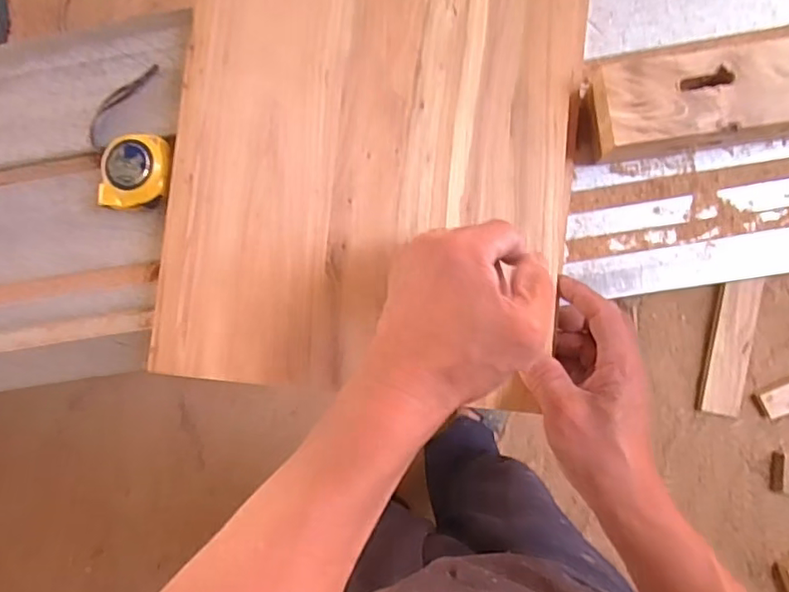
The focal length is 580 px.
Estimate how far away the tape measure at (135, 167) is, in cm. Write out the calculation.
Endpoints: (134, 134), (134, 208)
True size: about 6.2 cm
Size in pixels = 208 - 134 = 74 px
Depth = focal length * true size / size in pixels = 580 * 6.2 / 74 = 48.6 cm
